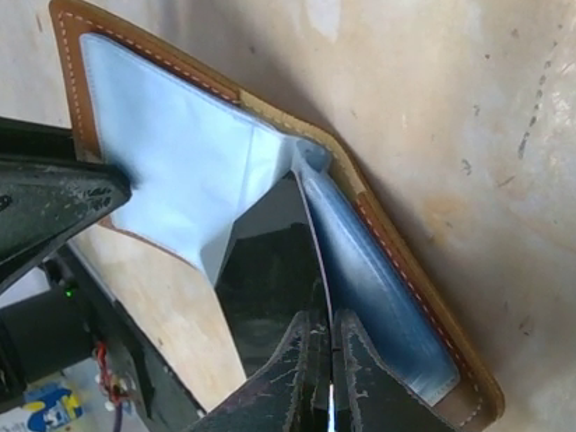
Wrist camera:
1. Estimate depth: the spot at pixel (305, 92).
15.6 cm.
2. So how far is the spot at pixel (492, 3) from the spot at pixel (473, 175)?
3.3 cm.
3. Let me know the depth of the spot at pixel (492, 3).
10.0 cm.
